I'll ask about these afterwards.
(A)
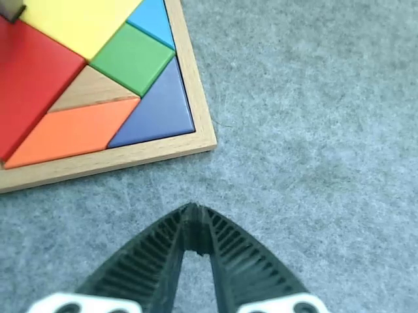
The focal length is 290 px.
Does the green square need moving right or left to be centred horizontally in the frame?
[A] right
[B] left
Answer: [A]
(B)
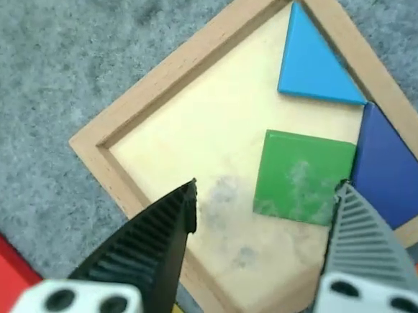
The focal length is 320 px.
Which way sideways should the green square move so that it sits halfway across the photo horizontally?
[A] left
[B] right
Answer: [A]
